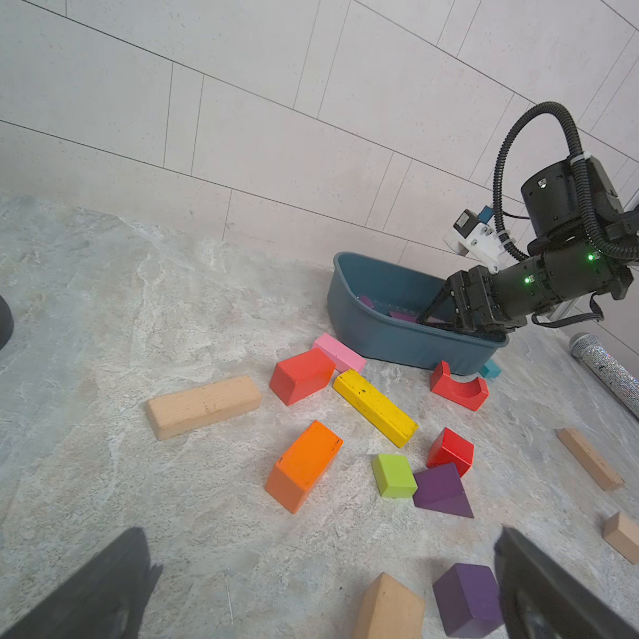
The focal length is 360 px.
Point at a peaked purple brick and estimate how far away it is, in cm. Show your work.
Pixel: (440, 489)
Edges: (415, 505), (463, 488)
Size in pixels = sqrt((463 - 415)**2 + (505 - 488)**2) = 51 px
Real size ~ 4.6 cm
Distance = focal length * real size / size in pixels = 360 * 4.6 / 51 = 32.5 cm
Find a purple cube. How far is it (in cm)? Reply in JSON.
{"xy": [469, 598], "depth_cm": 23.3}
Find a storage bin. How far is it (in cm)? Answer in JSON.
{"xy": [378, 337], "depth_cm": 45.3}
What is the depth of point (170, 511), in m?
0.24
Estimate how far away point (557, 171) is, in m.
0.37
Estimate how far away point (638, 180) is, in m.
0.83
